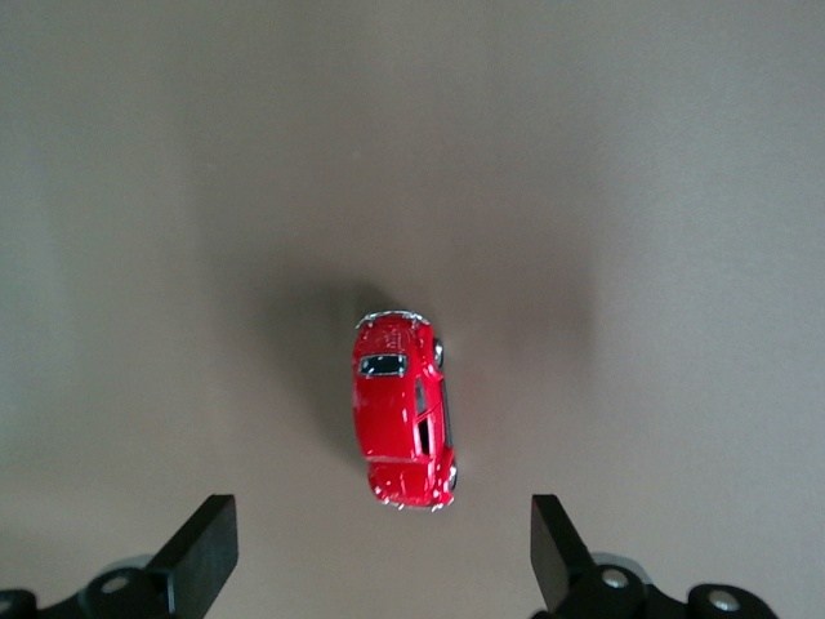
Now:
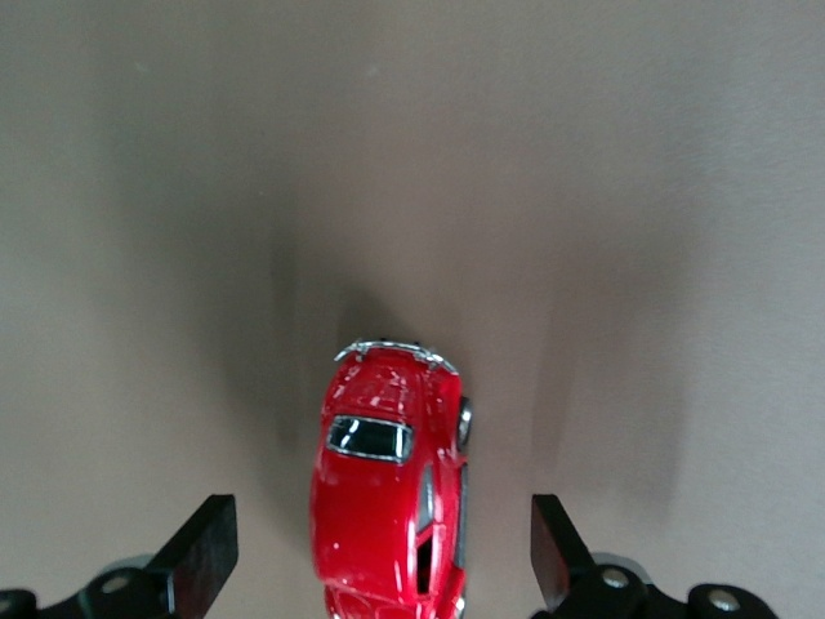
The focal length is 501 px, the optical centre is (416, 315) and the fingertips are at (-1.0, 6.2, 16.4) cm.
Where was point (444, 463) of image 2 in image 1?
[428, 376]
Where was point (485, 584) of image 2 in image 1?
[468, 457]
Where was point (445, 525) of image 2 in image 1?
[434, 413]
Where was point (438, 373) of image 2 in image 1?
[419, 324]
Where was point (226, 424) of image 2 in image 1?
[285, 385]
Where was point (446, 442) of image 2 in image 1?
[428, 364]
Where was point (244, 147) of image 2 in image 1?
[284, 209]
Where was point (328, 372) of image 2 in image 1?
[352, 335]
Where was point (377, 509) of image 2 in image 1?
[392, 403]
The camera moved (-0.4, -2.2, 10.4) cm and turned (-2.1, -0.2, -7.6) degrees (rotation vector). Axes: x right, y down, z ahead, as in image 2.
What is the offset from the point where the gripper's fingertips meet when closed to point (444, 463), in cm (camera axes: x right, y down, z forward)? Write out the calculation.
Match in image 1: (428, 376)
Lens distortion: small
Without the rotation = (428, 376) rotated by (2.1, 0.2, 7.6) degrees = (423, 359)
Parallax in y = 359 - 463 = -104 px
Pixels from centre = 359 - 315 = 44 px
Depth = (focal length * move down - pixels from centre * move ahead) / parallax = (501 * (-2.2) - 44 * 10.4) / (-104) = (-1102.2 - 457.6) / (-104) = -1559.8 / (-104) = 15.0 cm
Right of the camera = (x - centre x) * depth / focal length = (444 - 416) * 15.0 / 501 = 0.8 cm
Down from the camera = (y - centre y) * depth / focal length = (463 - 315) * 15.0 / 501 = 4.4 cm
From the fingertips = (right, down, depth) - fingertips = (0.8, 4.4, 15.0) - (-1.0, 6.2, 16.4) = (1.8, -1.8, -1.4) cm
Would closing now pinch that exact spot? no
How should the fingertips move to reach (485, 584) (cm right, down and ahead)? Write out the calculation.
Match in image 1: (468, 457)
Lens distortion: small
Without the rotation = (468, 457) rotated by (2.1, 0.2, 7.6) degrees = (451, 443)
Parallax in y = 443 - 584 = -141 px
Pixels from centre = 443 - 315 = 128 px
Depth = (focal length * move down - pixels from centre * move ahead) / parallax = (501 * (-2.2) - 128 * 10.4) / (-141) = (-1102.2 - 1331.2) / (-141) = -2433.4 / (-141) = 17.3 cm
Right of the camera = (x - centre x) * depth / focal length = (485 - 416) * 17.3 / 501 = 2.4 cm
Down from the camera = (y - centre y) * depth / focal length = (584 - 315) * 17.3 / 501 = 9.3 cm
From the fingertips = (right, down, depth) - fingertips = (2.4, 9.3, 17.3) - (-1.0, 6.2, 16.4) = (3.4, 3.1, 0.9) cm
Would closing now pinch that exact spot? no
